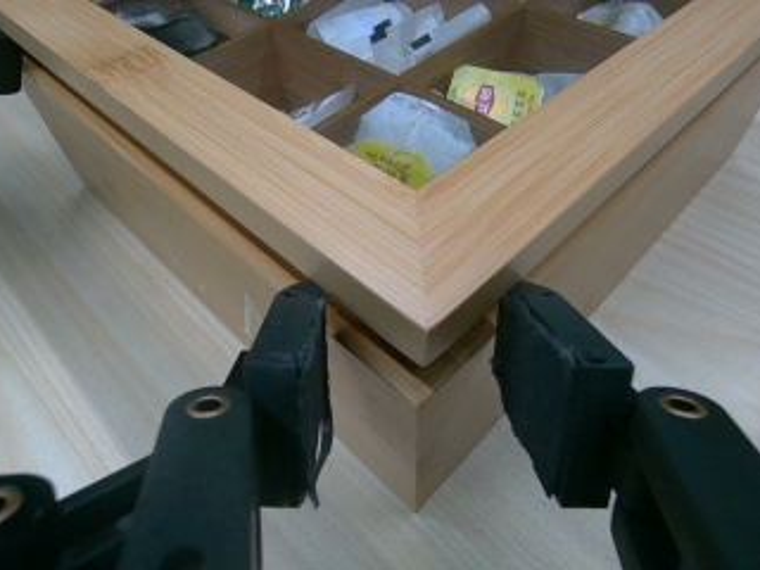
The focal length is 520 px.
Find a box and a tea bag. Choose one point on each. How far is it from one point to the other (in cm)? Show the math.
Box: pixel (241, 191), depth ≈ 9.4 cm
Tea bag: pixel (412, 138), depth ≈ 14.3 cm
Offset in the image plane ≈ 4.2 cm
Depth offset = 14.3 - 9.4 = 4.9 cm
Distance = √(offset in the image plane² + depth offset²) = √(4.2² + 4.9²) = 6.5 cm
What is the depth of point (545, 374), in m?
0.08
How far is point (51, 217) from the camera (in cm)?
25.2
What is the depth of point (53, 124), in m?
0.22
